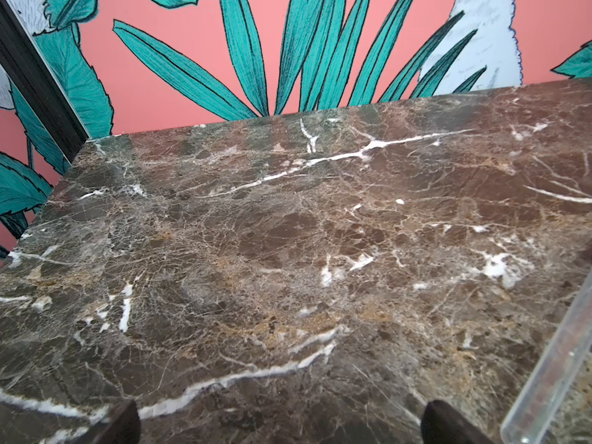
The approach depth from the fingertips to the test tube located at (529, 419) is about 2.7 cm.
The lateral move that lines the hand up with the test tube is 12.2 cm to the right.
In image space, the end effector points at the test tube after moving down.
